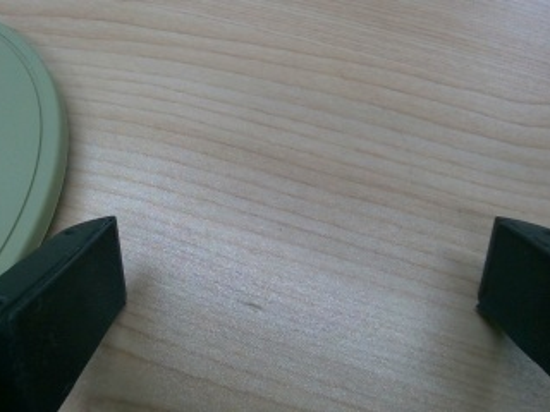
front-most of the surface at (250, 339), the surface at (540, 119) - The surface at (250, 339)
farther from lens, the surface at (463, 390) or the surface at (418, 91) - The surface at (418, 91)
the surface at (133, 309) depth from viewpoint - 9.4 cm
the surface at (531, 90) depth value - 12.8 cm
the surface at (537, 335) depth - 6.9 cm
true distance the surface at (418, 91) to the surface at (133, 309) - 11.2 cm
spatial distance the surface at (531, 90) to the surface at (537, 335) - 9.6 cm
